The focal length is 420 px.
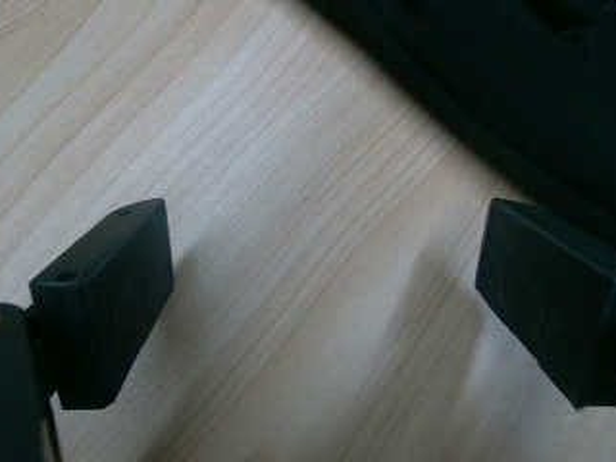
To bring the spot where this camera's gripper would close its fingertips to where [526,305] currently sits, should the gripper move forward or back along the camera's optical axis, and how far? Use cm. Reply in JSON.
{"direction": "back", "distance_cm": 2.8}

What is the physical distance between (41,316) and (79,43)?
0.101 m

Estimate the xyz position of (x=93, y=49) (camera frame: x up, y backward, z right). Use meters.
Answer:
(0.056, -0.127, -0.066)

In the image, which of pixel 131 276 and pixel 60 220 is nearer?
pixel 131 276

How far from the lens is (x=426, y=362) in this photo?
101mm

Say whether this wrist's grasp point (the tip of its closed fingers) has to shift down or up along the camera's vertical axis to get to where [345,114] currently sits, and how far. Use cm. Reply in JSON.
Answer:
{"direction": "up", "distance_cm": 3.7}

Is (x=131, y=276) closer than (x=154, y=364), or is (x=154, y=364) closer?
(x=131, y=276)

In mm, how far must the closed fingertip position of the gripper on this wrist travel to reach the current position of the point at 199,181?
40

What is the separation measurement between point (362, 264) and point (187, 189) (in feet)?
0.167

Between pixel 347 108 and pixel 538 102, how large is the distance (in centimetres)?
5.5

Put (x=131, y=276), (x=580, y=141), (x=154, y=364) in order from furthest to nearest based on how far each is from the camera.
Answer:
(x=580, y=141) > (x=154, y=364) > (x=131, y=276)

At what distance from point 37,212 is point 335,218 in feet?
0.256

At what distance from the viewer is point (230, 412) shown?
0.307 ft

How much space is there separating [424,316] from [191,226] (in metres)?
0.064

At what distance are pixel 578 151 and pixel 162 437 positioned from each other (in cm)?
13.0

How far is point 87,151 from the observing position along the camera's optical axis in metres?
0.114

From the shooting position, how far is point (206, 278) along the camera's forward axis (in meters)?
0.104

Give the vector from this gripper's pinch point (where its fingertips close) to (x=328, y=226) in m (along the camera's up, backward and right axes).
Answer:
(0.003, 0.000, -0.002)

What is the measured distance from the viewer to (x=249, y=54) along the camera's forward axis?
13.0 cm

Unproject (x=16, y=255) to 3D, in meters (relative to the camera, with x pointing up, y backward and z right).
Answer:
(-0.006, -0.102, -0.073)

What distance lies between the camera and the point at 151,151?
0.379ft

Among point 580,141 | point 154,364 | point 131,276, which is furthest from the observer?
point 580,141

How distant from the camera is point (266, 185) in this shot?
114mm

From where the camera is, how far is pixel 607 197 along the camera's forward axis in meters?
0.116

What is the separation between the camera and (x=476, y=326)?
105 mm

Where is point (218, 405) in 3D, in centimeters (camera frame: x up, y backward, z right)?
(-4.0, -9.4, -2.0)
